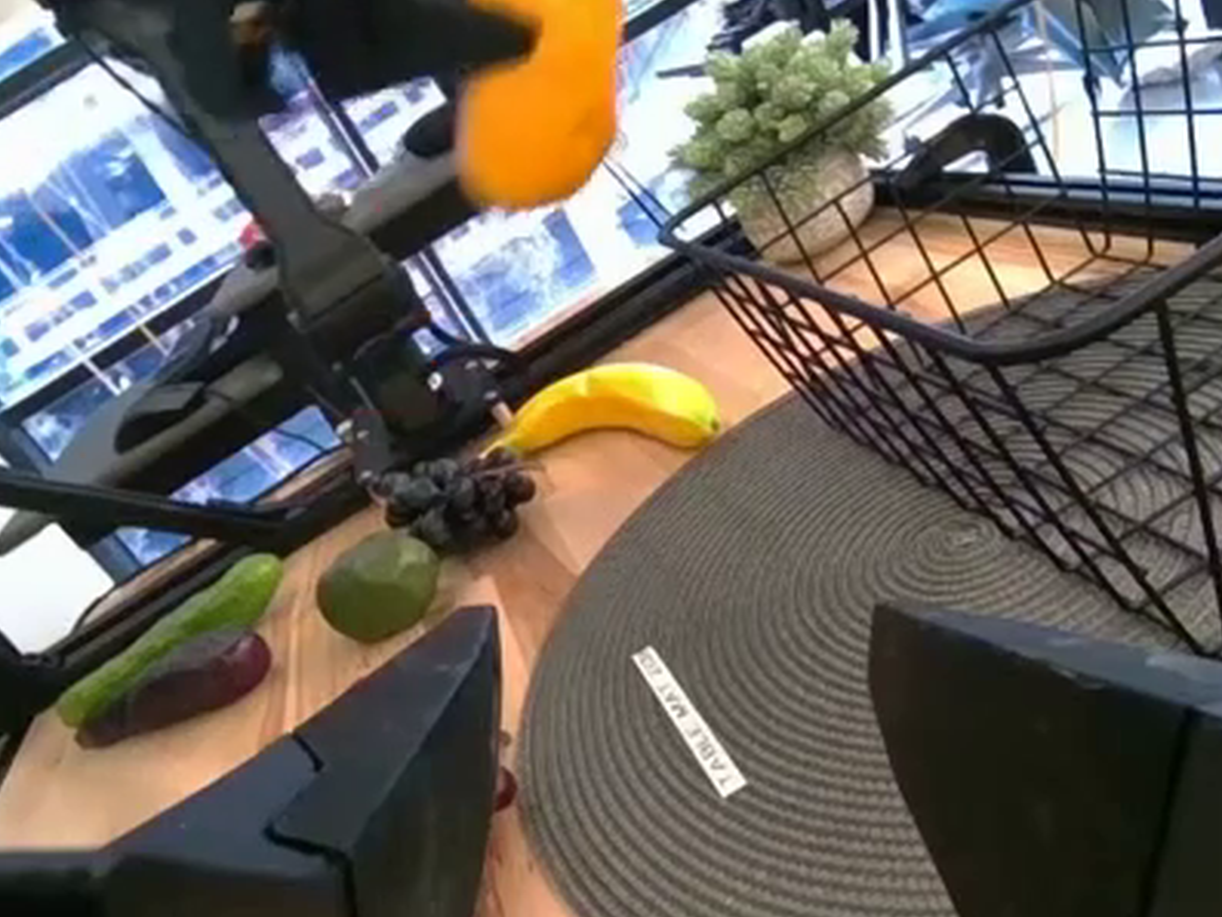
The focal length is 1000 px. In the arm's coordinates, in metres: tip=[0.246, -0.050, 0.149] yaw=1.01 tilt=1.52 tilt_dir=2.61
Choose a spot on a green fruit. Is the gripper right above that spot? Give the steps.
Green fruit: at (383, 583)
Where the gripper would land: below the picture
Gap right in the picture ≈ -0.211 m
Gap up in the picture ≈ 0.369 m
Picture right, in the arm's axes = (cos(yaw), sin(yaw)) = (cos(1.01), sin(1.01)) = (0.532, 0.847)
Picture up, in the arm's axes = (-sin(yaw), cos(yaw)) = (-0.847, 0.532)
Move = gap right × picture right + gap up × picture up = -0.211 × (0.532, 0.847) + 0.369 × (-0.847, 0.532) = (-0.425, 0.018) m
Target = tip + move = (0.246, -0.050) + (-0.425, 0.018) = (-0.179, -0.032) m
Distance to move = √((-0.425)² + 0.018²) = 0.425 m
Lined up (within 0.02 m)? 0.425 ≥ 0.02, so no
